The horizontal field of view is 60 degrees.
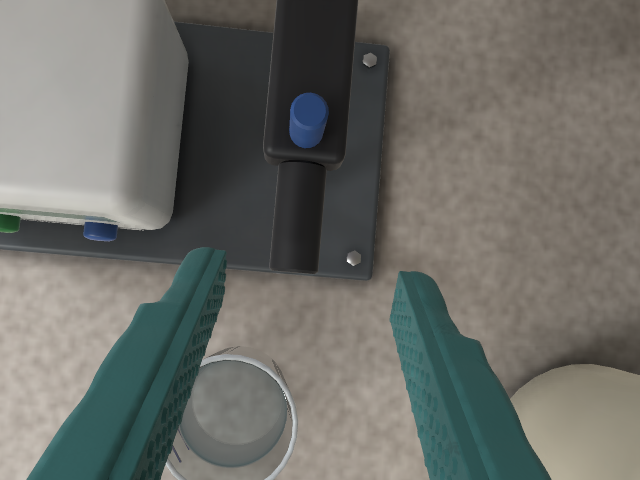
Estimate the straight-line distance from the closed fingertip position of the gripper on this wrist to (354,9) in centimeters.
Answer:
10.5

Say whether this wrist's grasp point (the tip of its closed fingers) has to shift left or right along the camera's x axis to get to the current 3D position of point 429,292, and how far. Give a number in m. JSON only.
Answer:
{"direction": "right", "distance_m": 0.033}

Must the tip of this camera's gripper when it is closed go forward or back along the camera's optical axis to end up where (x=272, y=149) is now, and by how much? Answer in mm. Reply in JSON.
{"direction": "forward", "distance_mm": 28}

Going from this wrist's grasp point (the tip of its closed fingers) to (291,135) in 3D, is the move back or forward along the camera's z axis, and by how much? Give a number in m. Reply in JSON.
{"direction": "forward", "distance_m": 0.024}

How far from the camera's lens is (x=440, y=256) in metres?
0.38

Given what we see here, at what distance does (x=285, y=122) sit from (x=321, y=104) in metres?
0.03

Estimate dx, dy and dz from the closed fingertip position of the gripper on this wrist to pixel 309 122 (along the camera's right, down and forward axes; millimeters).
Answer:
(0, -50, 4)

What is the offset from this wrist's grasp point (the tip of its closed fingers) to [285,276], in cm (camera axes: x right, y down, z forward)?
(-2.0, 1.1, 20.1)

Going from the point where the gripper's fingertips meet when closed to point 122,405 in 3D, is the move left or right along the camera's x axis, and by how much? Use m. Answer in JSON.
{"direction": "left", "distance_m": 0.030}

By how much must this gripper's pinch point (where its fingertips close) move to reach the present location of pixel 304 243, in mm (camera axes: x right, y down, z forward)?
(-3, -12, 28)

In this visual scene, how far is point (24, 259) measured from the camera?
14.12 inches

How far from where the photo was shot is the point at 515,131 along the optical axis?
0.39 m

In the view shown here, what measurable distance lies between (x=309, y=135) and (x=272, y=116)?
0.080 ft

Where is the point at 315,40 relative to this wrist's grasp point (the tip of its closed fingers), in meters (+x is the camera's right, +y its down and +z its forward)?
(0.001, -0.085, 0.031)

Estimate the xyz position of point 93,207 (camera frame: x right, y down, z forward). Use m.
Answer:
(-0.106, -0.015, 0.260)

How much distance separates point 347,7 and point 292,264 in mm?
95

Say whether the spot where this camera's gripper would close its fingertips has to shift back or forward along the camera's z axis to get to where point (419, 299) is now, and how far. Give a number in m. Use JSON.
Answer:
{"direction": "back", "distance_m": 0.020}

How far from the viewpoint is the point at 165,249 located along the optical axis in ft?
1.16

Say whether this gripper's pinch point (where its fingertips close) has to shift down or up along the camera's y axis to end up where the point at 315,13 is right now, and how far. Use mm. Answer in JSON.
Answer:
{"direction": "up", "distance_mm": 95}

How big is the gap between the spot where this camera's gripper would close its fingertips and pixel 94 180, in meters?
0.14
